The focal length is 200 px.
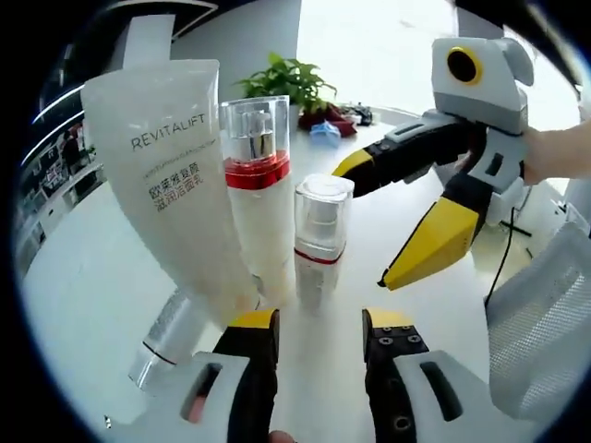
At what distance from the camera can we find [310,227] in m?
0.10

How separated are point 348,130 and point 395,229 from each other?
61.4 cm

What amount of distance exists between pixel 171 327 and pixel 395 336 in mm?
163

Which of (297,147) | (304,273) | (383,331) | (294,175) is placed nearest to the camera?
(383,331)

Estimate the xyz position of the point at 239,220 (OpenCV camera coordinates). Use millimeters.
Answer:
(-43, -4, 107)

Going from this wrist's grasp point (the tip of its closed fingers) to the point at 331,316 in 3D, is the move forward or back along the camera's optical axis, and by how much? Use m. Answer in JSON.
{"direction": "forward", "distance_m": 0.043}

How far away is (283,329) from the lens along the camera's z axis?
15.3cm

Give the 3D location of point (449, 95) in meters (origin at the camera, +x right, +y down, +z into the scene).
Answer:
(0.100, -0.098, 0.094)

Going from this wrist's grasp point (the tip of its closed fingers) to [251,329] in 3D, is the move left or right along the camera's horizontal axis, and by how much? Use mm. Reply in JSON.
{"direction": "left", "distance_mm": 29}

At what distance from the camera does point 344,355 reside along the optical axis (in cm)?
13.7

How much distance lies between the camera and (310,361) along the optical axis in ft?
0.43

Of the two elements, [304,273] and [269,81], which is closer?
[304,273]

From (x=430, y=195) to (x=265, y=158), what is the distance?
40.3cm

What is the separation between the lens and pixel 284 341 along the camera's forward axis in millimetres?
145

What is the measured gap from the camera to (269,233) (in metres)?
0.12

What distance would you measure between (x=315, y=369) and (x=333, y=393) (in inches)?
1.03

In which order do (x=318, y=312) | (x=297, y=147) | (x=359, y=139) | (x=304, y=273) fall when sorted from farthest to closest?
(x=359, y=139)
(x=297, y=147)
(x=318, y=312)
(x=304, y=273)

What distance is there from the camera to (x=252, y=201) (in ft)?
0.33

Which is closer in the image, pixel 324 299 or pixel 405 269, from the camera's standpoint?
pixel 405 269

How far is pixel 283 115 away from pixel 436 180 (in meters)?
0.51

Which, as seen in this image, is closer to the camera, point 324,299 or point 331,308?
point 324,299

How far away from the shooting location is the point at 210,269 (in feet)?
0.26

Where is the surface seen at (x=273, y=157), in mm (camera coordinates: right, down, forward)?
(-23, -39, 104)

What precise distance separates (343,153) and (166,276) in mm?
536

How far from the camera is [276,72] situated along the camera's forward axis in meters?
0.59

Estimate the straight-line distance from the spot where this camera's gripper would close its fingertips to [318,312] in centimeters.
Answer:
5.1

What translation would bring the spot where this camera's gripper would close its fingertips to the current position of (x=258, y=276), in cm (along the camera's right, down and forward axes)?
(-4.1, -1.3, 1.8)
